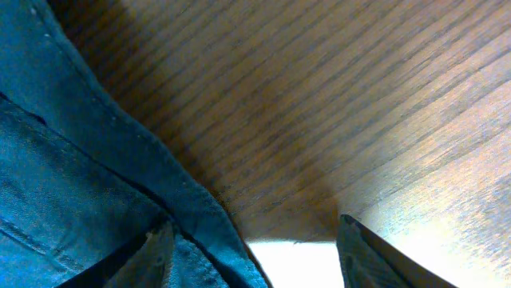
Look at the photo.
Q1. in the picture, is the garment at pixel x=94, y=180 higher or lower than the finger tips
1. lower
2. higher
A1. 2. higher

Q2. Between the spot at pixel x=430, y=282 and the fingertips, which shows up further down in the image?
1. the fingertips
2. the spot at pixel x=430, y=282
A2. 2. the spot at pixel x=430, y=282

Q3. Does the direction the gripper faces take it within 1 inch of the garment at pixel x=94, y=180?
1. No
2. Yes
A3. 1. No

